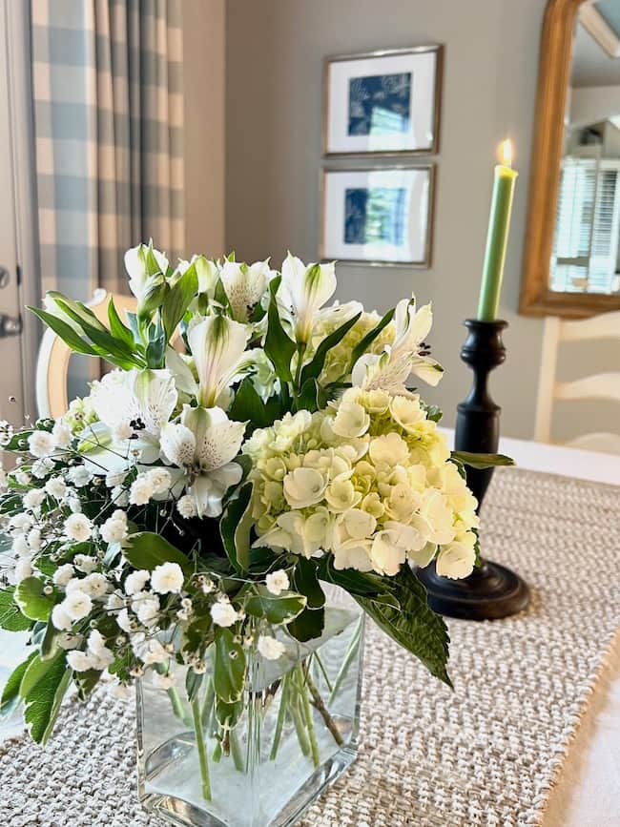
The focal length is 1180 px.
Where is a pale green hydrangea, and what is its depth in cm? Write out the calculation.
Position in the image: (363, 486)
Endpoints: (243, 450), (476, 519)
Apparent size = √((476 − 243)² + (519 − 450)²) = 243 px
True size ≈ 14.0 cm
Depth = focal length × true size / apparent size = 1180 × 14.0 / 243 = 68.0 cm
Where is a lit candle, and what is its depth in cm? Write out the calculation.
Position in the image: (497, 236)
Endpoints: (485, 320), (508, 140)
Apparent size = √((508 − 485)² + (320 − 140)²) = 181 px
True size ≈ 15.0 cm
Depth = focal length × true size / apparent size = 1180 × 15.0 / 181 = 97.8 cm
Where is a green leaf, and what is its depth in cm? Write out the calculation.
Position in the image: (413, 623)
Endpoints: (390, 578), (451, 685)
Apparent size = √((451 − 390)² + (685 − 578)²) = 123 px
True size ≈ 7.5 cm
Depth = focal length × true size / apparent size = 1180 × 7.5 / 123 = 72.0 cm
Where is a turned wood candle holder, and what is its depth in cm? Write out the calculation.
Position in the image: (477, 439)
Endpoints: (474, 619), (483, 321)
Apparent size = √((483 − 474)² + (619 − 321)²) = 298 px
True size ≈ 25.3 cm
Depth = focal length × true size / apparent size = 1180 × 25.3 / 298 = 100.2 cm
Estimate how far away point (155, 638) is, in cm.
66.0
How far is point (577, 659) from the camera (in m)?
0.914
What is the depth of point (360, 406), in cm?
68.5
